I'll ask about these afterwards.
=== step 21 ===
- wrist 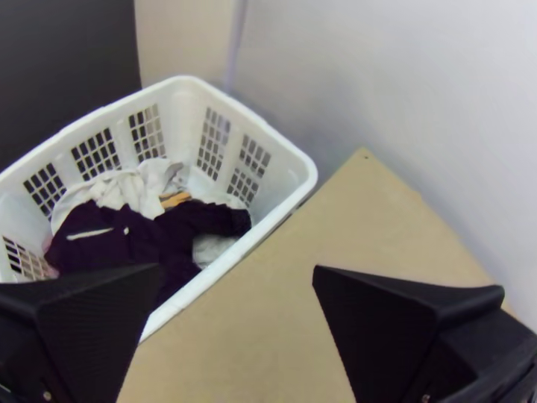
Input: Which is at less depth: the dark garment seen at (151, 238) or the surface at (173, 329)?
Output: surface at (173, 329)
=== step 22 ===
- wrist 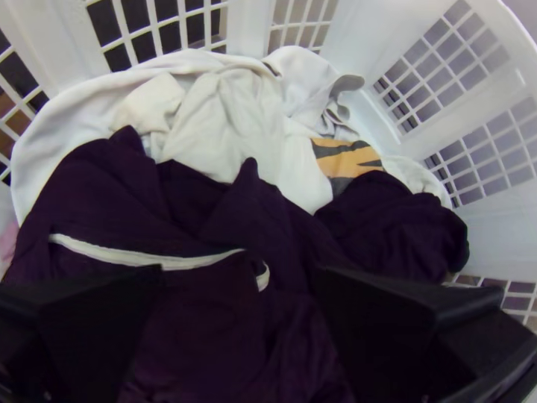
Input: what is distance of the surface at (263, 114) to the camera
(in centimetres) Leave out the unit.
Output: 21.2
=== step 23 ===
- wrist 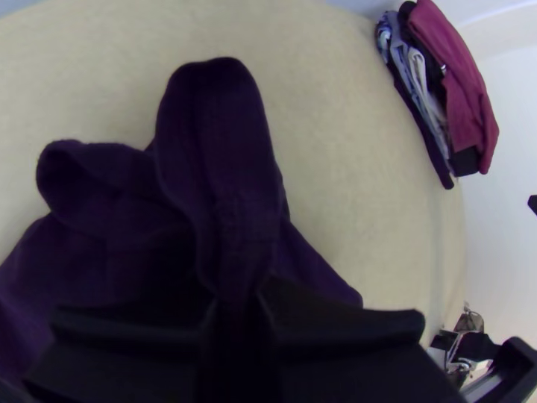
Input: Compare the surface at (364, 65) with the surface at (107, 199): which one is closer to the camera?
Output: surface at (107, 199)
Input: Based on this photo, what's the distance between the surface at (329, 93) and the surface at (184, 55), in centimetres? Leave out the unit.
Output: 15.9
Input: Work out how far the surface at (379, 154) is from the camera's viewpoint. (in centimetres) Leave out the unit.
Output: 30.5
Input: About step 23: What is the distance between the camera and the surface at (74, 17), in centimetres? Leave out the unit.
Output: 12.4
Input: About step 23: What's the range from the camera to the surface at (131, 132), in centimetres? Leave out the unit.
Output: 15.4
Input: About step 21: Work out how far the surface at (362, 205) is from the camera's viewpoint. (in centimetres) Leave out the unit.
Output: 42.6
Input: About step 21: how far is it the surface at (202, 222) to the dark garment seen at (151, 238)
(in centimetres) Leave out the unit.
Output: 11.2
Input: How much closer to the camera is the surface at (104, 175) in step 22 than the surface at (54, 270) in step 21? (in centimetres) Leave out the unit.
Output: 26.6
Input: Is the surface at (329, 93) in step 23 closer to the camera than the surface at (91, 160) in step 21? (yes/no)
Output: yes
